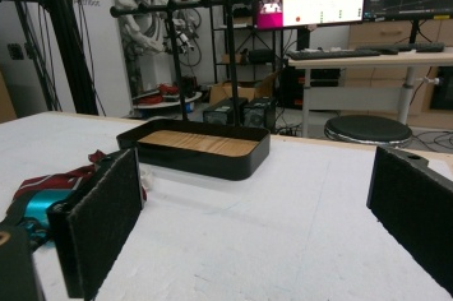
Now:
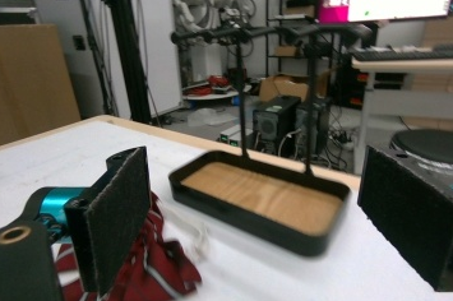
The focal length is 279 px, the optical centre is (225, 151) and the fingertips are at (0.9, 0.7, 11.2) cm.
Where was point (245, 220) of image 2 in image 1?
[187, 164]
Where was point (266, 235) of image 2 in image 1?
[204, 171]
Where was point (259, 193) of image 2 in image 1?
[198, 144]
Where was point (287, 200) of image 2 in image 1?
[221, 146]
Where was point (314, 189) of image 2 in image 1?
[244, 139]
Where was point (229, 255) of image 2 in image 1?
[171, 186]
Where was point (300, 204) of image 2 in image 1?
[231, 147]
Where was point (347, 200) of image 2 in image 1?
[266, 141]
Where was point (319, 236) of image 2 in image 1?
[241, 156]
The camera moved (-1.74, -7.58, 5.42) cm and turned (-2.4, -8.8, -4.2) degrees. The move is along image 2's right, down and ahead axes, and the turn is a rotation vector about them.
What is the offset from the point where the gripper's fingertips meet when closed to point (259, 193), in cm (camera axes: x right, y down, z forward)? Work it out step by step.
Same point in image 1: (198, 144)
Lens distortion: small
With the camera's turn undone = (198, 144) rotated by (2.4, 8.8, 4.2) degrees = (242, 132)
Shift in y = 132 − 193 = -61 px
Pixels from centre = 132 − 151 = -19 px
Depth = (focal length × move down − pixels from centre × move ahead) / shift = (279 × (-7.58) − (-19) × 5.42) / (-61) = (-2114.82 − (-102.98)) / (-61) = -2011.84 / (-61) = 33.0 cm
Right of the camera = (x − centre x) × depth / focal length = (259 − 225) × 33.0 / 279 = 4.0 cm
Down from the camera = (y − centre y) × depth / focal length = (193 − 151) × 33.0 / 279 = 5.0 cm
From the fingertips = (right, down, depth) − fingertips = (4.0, 5.0, 33.0) − (0.9, 0.7, 11.2) = (3.1, 4.3, 21.8) cm
Between the fingers? no
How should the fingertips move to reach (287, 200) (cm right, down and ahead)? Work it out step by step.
Same point in image 1: (221, 146)
Lens distortion: small
With the camera's turn undone = (221, 146) rotated by (2.4, 8.8, 4.2) degrees = (265, 135)
Shift in y = 135 − 200 = -65 px
Pixels from centre = 135 − 151 = -16 px
Depth = (focal length × move down − pixels from centre × move ahead) / shift = (279 × (-7.58) − (-16) × 5.42) / (-65) = (-2114.82 − (-86.72)) / (-65) = -2028.1 / (-65) = 31.2 cm
Right of the camera = (x − centre x) × depth / focal length = (287 − 225) × 31.2 / 279 = 6.9 cm
Down from the camera = (y − centre y) × depth / focal length = (200 − 151) × 31.2 / 279 = 5.5 cm
From the fingertips = (right, down, depth) − fingertips = (6.9, 5.5, 31.2) − (0.9, 0.7, 11.2) = (6.0, 4.8, 20.0) cm
Between the fingers? no
